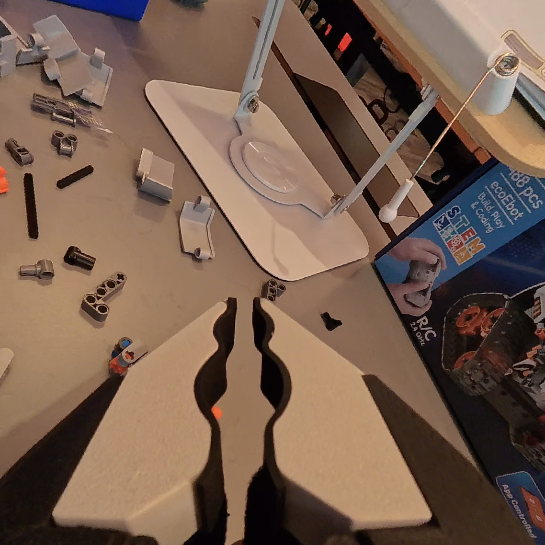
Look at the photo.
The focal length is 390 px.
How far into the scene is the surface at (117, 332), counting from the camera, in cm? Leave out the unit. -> 20.7
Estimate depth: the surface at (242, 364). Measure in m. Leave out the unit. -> 0.242
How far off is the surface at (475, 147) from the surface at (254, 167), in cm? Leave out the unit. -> 152.2
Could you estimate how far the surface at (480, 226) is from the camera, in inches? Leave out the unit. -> 13.3
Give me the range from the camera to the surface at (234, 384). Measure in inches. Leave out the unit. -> 9.0
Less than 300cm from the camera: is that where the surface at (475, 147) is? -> yes
